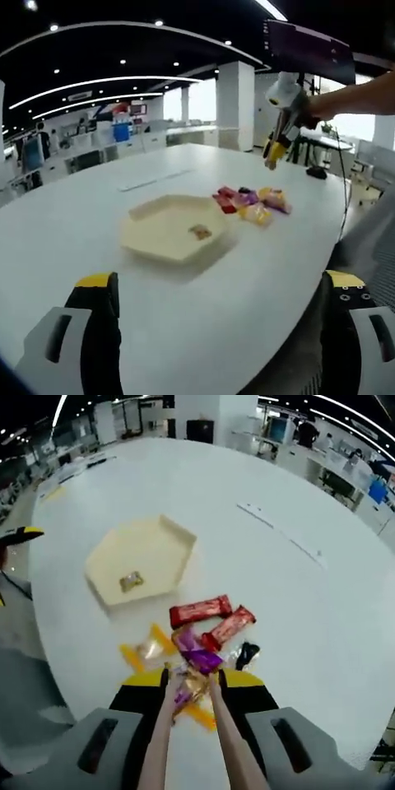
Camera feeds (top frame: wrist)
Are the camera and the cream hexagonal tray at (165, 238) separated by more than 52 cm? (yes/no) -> No.
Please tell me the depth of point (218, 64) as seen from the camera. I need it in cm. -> 384.6 cm or so.
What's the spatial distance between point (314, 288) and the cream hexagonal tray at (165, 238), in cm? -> Roughly 27.2 cm.
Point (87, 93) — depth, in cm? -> About 438.6 cm.
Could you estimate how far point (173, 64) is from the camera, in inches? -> Roughly 153.4 in.
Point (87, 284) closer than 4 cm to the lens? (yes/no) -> No.
